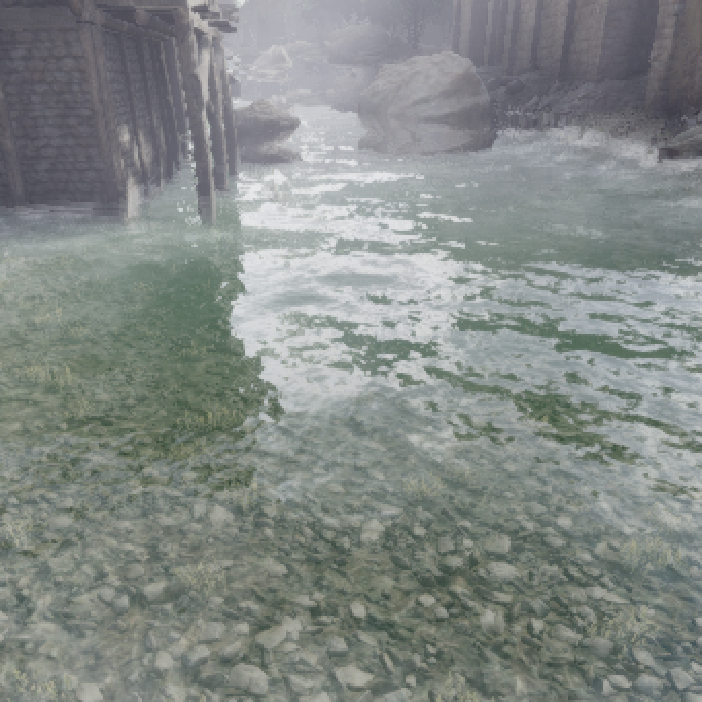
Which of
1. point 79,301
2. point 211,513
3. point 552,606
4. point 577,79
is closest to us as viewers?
point 552,606

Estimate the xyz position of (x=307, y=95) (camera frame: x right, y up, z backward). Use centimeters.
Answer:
(-394, 2085, -5894)

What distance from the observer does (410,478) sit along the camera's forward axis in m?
6.34

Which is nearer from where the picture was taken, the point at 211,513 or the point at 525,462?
the point at 211,513

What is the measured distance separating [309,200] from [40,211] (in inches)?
306

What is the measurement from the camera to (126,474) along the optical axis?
6281 mm

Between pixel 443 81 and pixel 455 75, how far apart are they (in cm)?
60

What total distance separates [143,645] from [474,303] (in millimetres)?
8753

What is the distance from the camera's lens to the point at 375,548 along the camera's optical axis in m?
5.42

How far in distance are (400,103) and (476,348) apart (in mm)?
27921

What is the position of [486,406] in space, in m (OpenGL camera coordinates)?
(1.61, -0.72, -8.06)

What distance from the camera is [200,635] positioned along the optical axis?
4365mm

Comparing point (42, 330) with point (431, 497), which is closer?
point (431, 497)

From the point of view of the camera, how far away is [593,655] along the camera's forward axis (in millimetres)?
4428

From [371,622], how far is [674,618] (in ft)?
7.29

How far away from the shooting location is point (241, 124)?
98.8ft

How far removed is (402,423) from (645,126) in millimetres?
23979

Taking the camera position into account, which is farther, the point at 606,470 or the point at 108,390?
the point at 108,390

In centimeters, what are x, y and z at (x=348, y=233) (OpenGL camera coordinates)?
(-12, 274, -1680)

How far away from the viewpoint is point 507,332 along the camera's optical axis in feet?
34.3

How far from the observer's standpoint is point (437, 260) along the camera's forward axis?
569 inches

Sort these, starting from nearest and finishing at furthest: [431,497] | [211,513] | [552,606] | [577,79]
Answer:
[552,606] < [211,513] < [431,497] < [577,79]

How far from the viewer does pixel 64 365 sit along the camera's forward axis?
8727 millimetres
